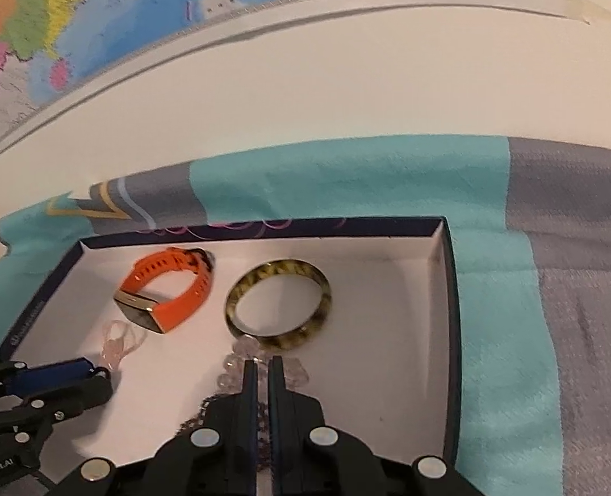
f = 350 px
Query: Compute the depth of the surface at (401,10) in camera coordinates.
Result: 184 mm
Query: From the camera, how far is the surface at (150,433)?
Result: 149 mm
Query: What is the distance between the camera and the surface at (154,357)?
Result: 187 mm
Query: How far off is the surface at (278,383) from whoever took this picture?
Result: 102 mm
